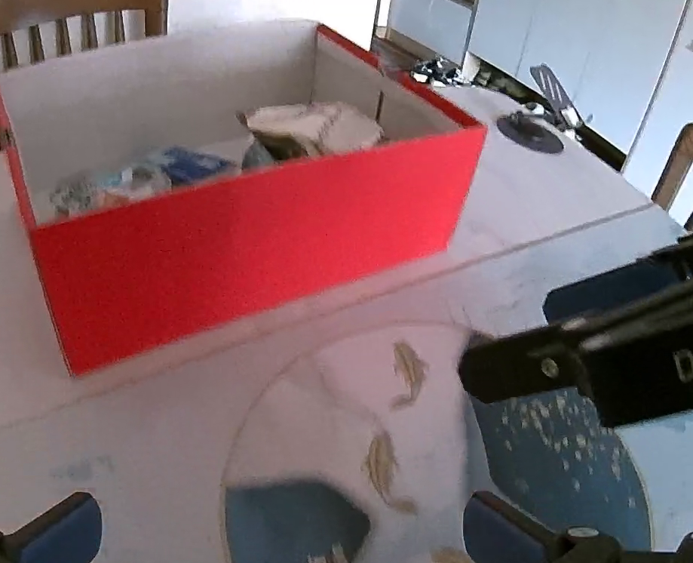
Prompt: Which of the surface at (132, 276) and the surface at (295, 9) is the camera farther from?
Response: the surface at (295, 9)

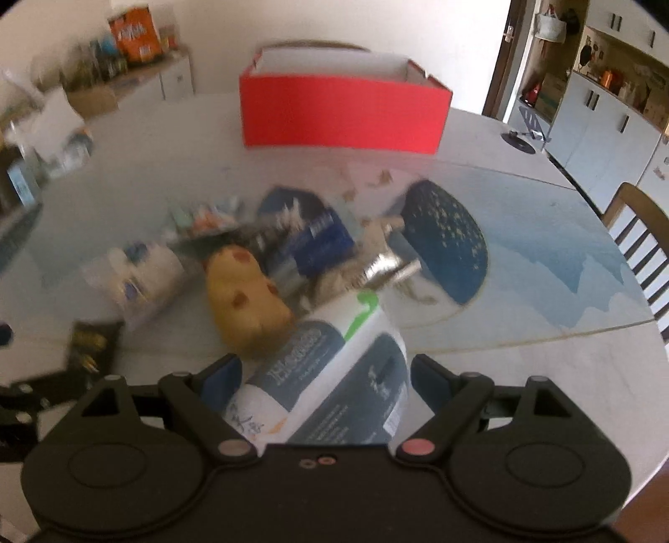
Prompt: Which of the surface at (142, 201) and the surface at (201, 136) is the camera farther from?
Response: the surface at (201, 136)

